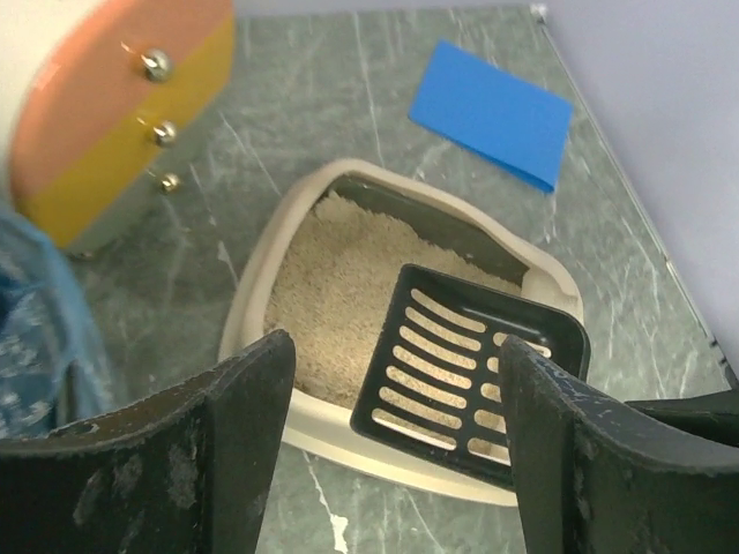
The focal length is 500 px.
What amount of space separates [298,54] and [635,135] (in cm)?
53.6

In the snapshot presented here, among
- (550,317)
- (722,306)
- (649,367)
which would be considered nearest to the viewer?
(550,317)

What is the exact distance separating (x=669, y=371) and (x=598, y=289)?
153 mm

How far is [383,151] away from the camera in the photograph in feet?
2.06

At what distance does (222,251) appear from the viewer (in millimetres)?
525

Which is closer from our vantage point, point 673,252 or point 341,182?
point 341,182

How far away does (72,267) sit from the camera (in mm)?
479

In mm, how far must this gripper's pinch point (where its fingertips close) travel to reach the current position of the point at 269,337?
37

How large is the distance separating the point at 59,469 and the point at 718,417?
273 mm

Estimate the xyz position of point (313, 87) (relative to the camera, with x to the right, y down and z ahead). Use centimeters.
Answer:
(-6.8, -23.5, 62.5)

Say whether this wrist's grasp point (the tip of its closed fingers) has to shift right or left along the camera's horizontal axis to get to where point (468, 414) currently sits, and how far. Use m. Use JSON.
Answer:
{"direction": "right", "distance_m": 0.046}

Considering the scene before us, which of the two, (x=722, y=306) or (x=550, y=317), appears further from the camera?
(x=722, y=306)

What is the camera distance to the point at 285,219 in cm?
44.6

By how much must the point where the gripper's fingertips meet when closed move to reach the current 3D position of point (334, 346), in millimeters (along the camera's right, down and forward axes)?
(-42, 52, 362)

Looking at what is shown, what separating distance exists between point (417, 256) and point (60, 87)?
1.226ft

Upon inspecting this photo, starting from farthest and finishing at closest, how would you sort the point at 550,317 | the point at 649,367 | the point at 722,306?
1. the point at 722,306
2. the point at 649,367
3. the point at 550,317

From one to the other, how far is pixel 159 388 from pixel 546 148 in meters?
0.57

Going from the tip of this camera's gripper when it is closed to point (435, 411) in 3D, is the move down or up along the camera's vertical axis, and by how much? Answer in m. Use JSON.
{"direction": "down", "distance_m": 0.052}

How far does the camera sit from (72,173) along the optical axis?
1.117ft

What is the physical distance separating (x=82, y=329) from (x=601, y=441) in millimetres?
202

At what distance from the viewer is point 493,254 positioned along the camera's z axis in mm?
568

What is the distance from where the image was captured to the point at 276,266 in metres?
0.43

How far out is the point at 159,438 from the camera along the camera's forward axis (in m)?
0.07

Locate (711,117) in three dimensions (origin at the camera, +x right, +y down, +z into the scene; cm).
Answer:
(48.1, -22.5, 65.4)

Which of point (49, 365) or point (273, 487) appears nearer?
point (49, 365)

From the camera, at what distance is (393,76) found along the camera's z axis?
2.201 feet

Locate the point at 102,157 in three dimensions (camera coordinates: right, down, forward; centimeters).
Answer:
(-18.3, -8.2, 36.0)
